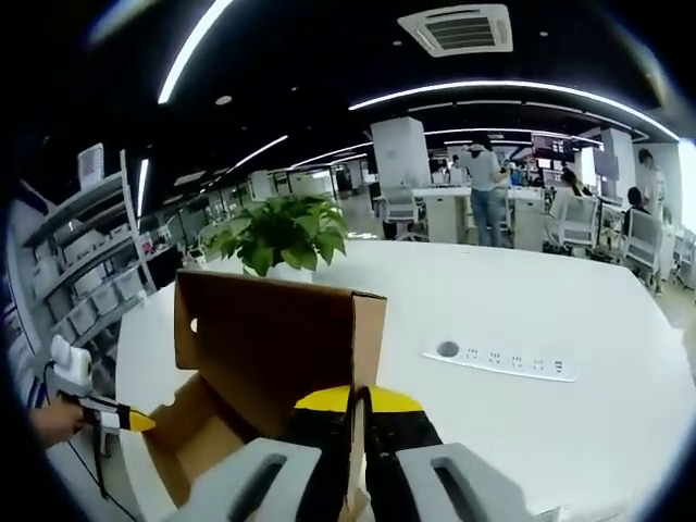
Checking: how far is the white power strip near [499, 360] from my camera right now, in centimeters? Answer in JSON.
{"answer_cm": 31.8}

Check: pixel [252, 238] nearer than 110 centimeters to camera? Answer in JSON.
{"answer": true}

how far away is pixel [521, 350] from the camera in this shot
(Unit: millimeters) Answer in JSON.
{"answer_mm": 320}

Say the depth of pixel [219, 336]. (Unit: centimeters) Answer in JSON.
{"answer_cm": 23.9}

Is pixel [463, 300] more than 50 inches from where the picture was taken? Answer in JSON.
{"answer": false}

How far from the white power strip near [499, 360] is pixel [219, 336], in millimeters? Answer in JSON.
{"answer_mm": 421}

